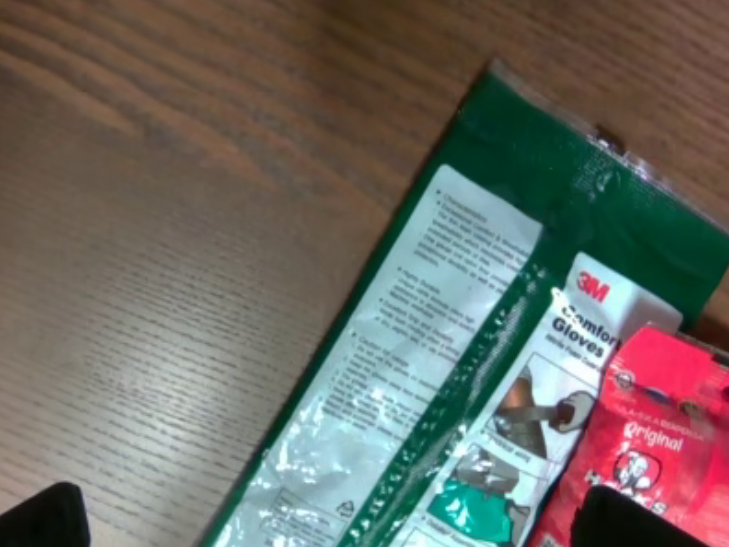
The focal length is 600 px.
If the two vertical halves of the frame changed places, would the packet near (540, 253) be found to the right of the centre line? no
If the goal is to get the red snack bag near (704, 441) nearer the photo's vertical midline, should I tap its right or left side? right
